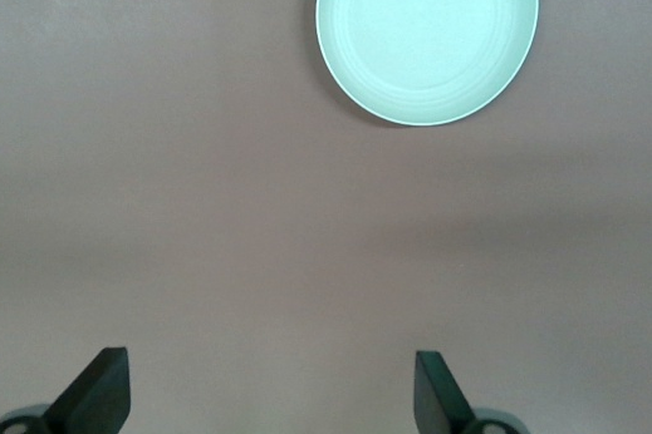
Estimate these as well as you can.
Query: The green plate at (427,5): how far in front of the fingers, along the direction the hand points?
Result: 37.1 cm
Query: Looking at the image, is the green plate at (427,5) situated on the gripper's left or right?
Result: Right
